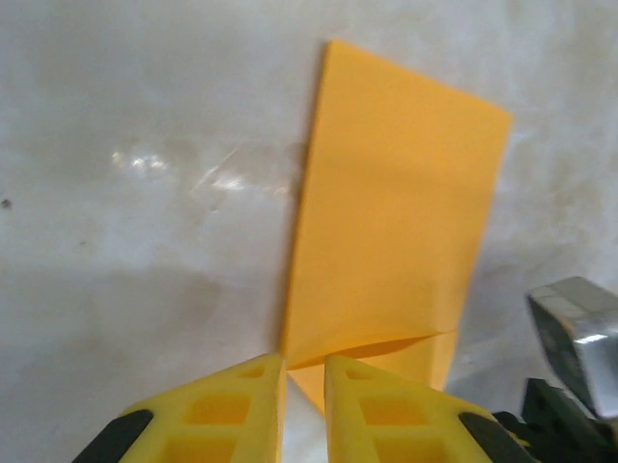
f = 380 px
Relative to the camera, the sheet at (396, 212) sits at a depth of 138 mm.
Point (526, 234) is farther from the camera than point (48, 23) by 124 mm.
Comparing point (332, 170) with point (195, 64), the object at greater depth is point (332, 170).
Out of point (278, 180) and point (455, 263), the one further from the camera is point (455, 263).
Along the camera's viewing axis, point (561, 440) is 162 mm out.
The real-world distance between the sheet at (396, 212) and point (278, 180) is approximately 51 mm.
